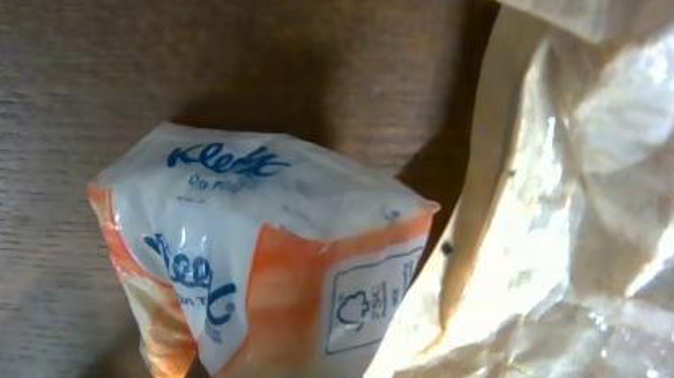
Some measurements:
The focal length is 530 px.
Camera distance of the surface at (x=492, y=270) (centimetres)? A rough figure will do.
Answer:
9 centimetres
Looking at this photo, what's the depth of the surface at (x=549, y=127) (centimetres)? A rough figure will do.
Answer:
8 centimetres
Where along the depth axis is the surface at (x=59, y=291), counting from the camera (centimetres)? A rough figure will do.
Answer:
12 centimetres
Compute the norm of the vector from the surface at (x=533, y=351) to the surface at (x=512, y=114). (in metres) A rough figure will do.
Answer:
0.05 metres
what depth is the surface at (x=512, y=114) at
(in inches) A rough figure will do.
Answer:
3 inches
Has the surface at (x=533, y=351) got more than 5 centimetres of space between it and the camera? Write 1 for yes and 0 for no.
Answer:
1
